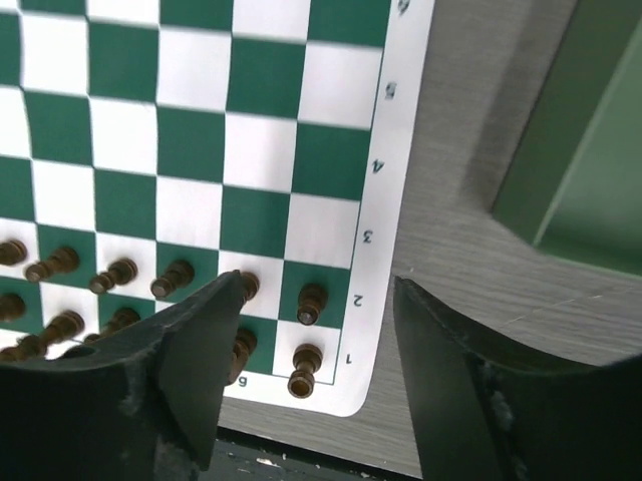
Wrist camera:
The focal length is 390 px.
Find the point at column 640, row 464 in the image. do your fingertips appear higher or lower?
Higher

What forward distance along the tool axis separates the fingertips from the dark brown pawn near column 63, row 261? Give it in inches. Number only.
1.9

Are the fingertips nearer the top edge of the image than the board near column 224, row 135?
No

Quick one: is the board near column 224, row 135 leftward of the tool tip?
Yes

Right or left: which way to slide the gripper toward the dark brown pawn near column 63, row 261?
left

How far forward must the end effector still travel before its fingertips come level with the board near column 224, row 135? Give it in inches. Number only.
3.5

